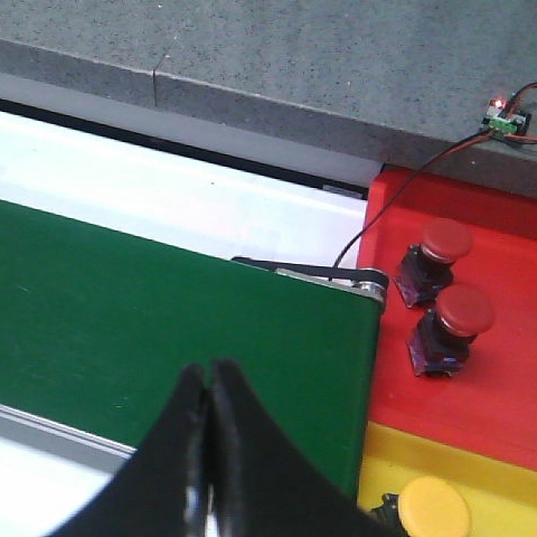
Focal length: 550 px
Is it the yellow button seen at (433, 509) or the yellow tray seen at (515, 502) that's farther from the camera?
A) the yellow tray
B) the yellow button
A
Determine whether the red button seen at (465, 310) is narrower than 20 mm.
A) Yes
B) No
B
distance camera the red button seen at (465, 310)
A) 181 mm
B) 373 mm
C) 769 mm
B
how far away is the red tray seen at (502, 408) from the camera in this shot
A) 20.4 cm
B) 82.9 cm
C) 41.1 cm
C
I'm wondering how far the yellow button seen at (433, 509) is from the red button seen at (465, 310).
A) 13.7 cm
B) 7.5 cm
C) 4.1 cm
A
